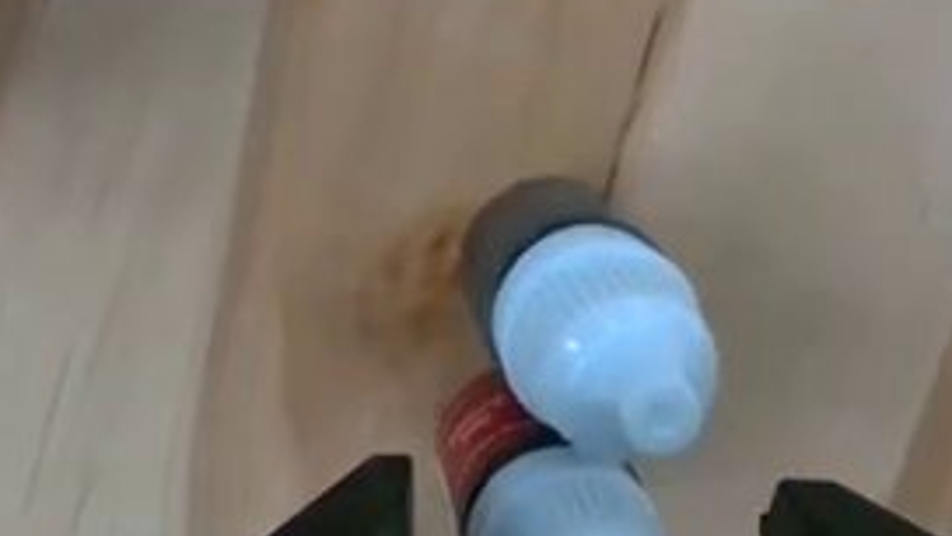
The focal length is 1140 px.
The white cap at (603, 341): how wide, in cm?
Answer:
1.6
